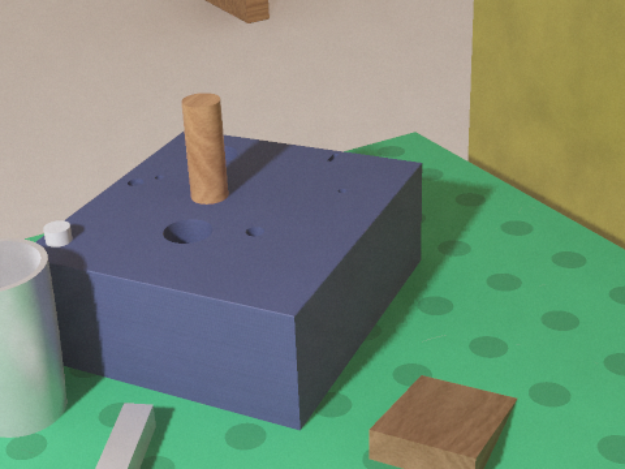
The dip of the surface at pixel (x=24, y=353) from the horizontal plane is 88°.
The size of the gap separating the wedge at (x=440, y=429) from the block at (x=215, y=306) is 46 mm.
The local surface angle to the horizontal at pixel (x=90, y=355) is 90°.
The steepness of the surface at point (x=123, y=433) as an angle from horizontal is 0°.
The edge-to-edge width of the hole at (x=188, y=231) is 32 mm.
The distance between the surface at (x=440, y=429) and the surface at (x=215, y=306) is 142 mm.
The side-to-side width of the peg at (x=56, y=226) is 17 mm.
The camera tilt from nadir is 61°.
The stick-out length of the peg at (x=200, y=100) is 69 mm.
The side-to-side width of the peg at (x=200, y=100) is 25 mm.
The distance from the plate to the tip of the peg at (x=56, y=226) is 10 mm.
